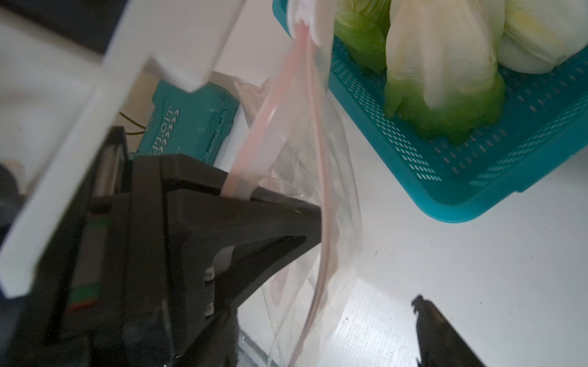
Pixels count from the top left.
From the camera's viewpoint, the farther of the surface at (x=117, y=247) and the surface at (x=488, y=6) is the surface at (x=488, y=6).
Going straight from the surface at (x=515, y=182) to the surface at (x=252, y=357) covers 38.2 centimeters.
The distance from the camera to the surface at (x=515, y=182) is 18.9 centimeters.
